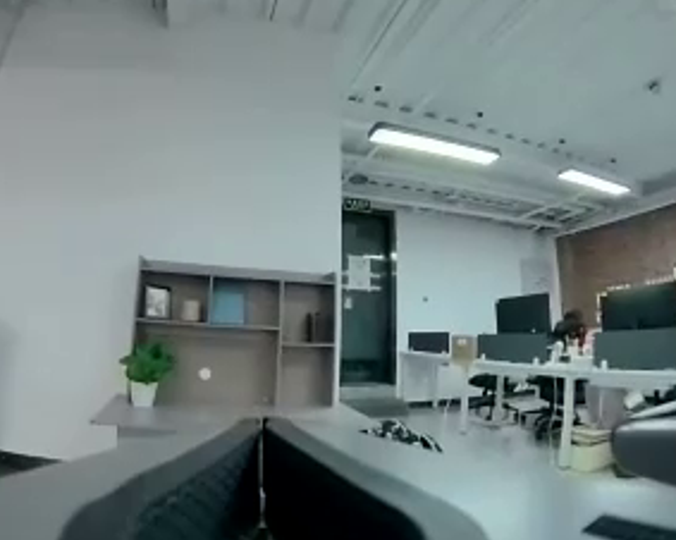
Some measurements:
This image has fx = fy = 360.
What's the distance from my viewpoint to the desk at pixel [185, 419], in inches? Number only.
44.7
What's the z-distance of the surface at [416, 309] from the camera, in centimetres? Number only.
479.4
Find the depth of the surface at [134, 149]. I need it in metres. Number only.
1.479
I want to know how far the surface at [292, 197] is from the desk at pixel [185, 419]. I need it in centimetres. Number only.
111.7
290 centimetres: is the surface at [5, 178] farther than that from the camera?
no
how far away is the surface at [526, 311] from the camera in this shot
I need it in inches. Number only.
120.0
